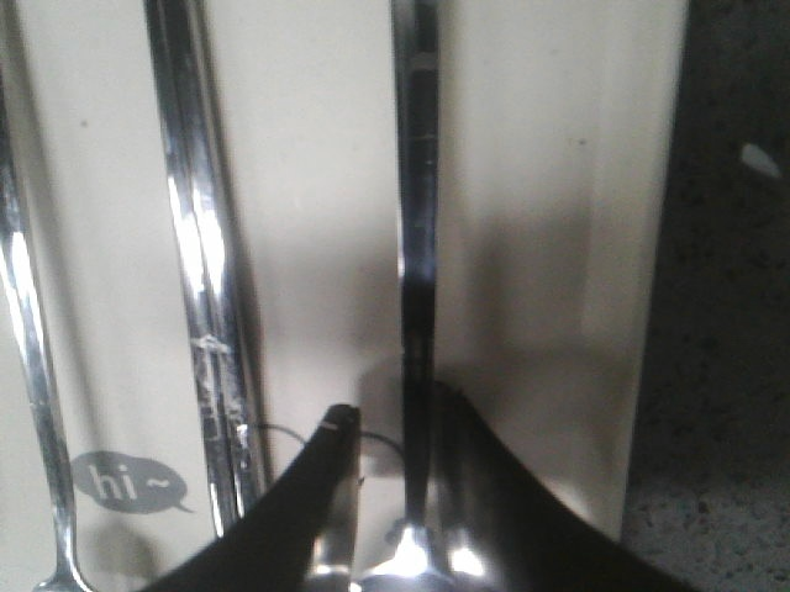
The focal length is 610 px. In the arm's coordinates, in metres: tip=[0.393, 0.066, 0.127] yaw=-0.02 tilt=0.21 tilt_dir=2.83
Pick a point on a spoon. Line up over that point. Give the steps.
Spoon: pixel (42, 382)
Going straight down, the gripper lands at: (415, 423)
Gap right in the image ≈ -0.087 m
Gap up in the image ≈ 0.002 m
Image right, in the arm's axes = (cos(yaw), sin(yaw)) = (cos(-0.02), sin(-0.02)) = (1.000, -0.020)
Image up, in the arm's axes = (-sin(yaw), cos(yaw)) = (0.020, 1.000)
Move = gap right × image right + gap up × image up = -0.087 × (1.000, -0.020) + 0.002 × (0.020, 1.000) = (-0.087, 0.004) m
New position = tip + move = (0.393, 0.066) + (-0.087, 0.004) = (0.306, 0.070) m
Length of the move = √((-0.087)² + 0.004²) = 0.087 m
Already lined up (within 0.02 m)? 0.087 ≥ 0.02, so no
